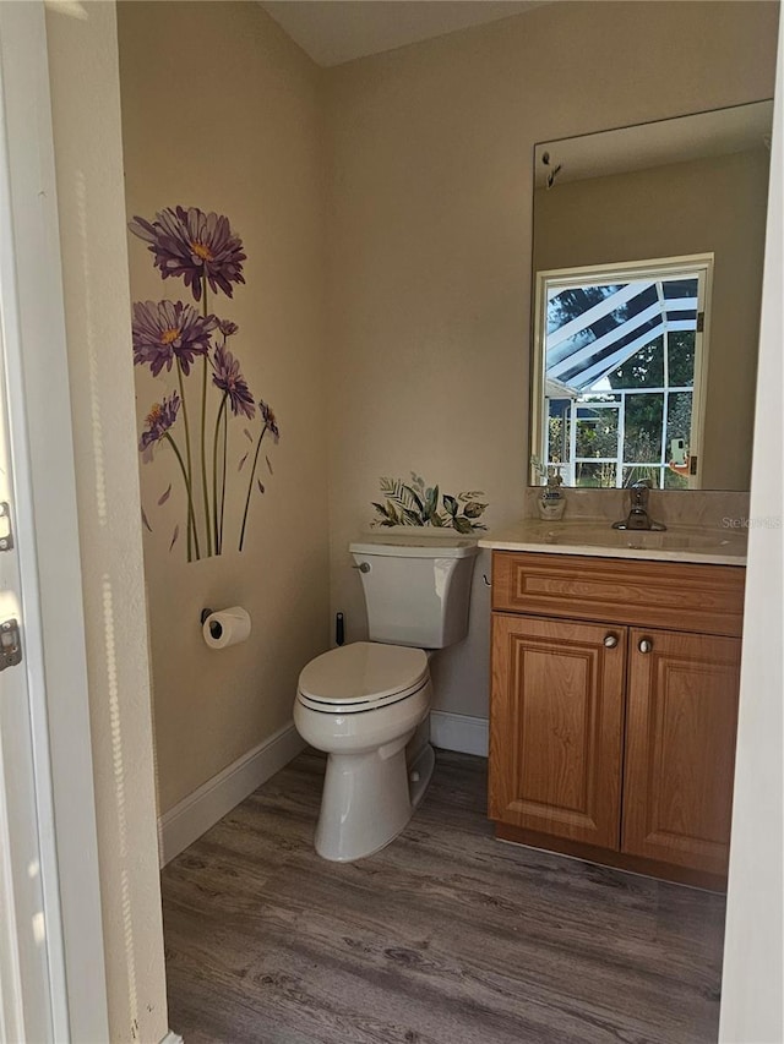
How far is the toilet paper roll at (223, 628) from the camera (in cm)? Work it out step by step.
Opposite edges: (201, 628), (251, 628)
Physical size ≈ 14.6 cm
Size in pixels = 251 − 201 = 50 px
Focal length ≈ 630 px
Depth = focal length × physical size ÷ size in pixels = 630 × 14.6 ÷ 50 = 184.0 cm
